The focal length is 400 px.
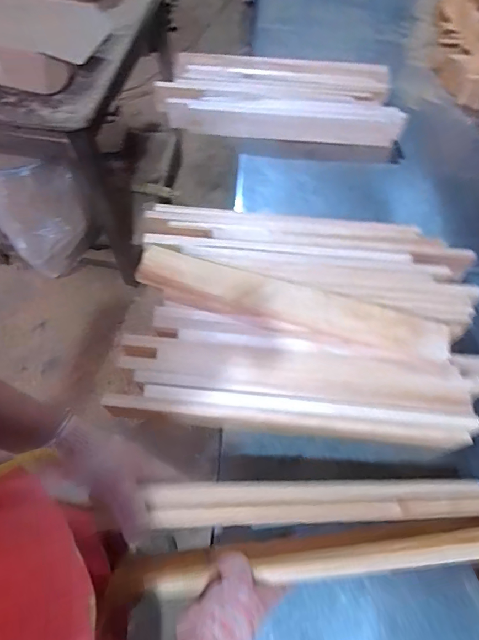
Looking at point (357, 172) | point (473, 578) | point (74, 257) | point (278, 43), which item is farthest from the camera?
point (74, 257)

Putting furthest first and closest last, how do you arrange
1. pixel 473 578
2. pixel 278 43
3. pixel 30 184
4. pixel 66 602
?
1. pixel 278 43
2. pixel 30 184
3. pixel 473 578
4. pixel 66 602

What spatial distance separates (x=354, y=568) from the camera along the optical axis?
18.55 inches

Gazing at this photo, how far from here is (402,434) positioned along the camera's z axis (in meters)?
0.585

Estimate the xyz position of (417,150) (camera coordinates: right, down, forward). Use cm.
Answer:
(44.4, -42.2, 99.8)

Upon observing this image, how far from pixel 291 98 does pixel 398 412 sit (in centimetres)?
79.3

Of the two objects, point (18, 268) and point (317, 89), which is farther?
point (18, 268)

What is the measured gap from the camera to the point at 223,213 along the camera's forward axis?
0.776 metres

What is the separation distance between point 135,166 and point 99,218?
1.344 feet

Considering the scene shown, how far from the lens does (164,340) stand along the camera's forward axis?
63.1 centimetres

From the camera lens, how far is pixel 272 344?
2.064 feet

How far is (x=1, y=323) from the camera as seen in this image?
1564 millimetres

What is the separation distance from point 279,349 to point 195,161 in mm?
1727

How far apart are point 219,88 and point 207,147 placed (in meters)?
1.093

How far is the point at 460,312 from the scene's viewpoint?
2.228 ft

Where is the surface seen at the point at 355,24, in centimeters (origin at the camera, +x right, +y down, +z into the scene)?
(38.7, -98.3, 133.1)

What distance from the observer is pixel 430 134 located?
102.9 cm

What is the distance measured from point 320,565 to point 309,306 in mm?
353

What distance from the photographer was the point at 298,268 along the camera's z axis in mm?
705

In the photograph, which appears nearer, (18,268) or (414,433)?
(414,433)

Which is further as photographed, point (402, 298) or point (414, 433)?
point (402, 298)

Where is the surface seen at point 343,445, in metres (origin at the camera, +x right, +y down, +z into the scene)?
(0.160, 0.193, 0.615)

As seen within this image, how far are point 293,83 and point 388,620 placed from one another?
3.615 feet
